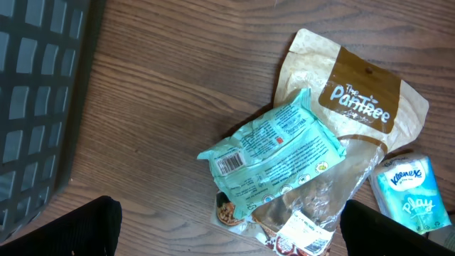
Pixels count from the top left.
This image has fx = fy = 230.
Would the left-right distance between the teal packet near x=283, y=148 and the brown PanTree pouch start shrinking if the teal packet near x=283, y=148 rolled toward the left of the picture? Return JSON.
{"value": "no"}
Should a gripper that must stay clear of the brown PanTree pouch avoid moving right from the teal packet near x=283, y=148, as seen by the camera? Return JSON.
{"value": "yes"}
